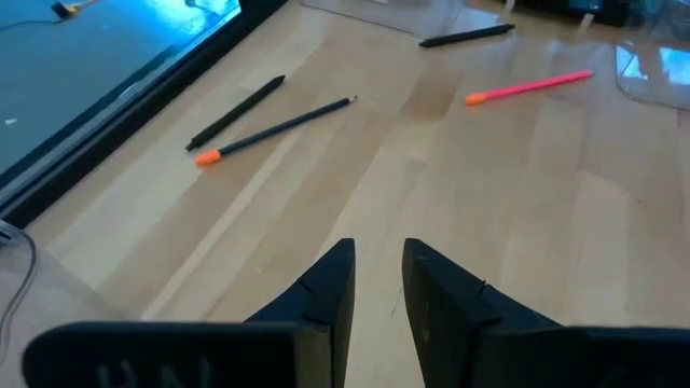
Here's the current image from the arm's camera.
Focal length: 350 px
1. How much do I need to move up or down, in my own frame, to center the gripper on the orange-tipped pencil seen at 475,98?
up: 2.6 cm
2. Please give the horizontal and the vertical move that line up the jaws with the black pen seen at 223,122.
left: 14.4 cm / up: 0.4 cm
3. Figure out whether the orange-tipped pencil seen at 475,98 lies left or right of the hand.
right
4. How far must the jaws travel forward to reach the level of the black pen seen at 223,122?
27.9 cm
